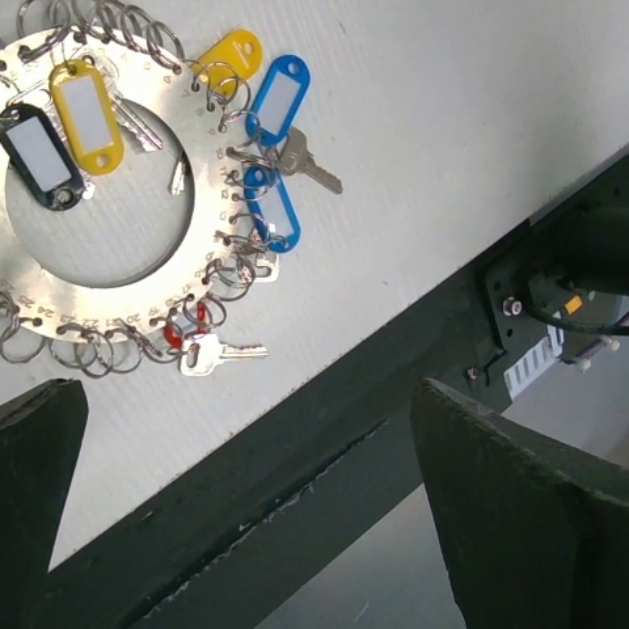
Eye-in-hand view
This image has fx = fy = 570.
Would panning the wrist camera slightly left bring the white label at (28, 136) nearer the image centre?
yes
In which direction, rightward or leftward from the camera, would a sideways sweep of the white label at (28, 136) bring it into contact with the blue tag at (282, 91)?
rightward
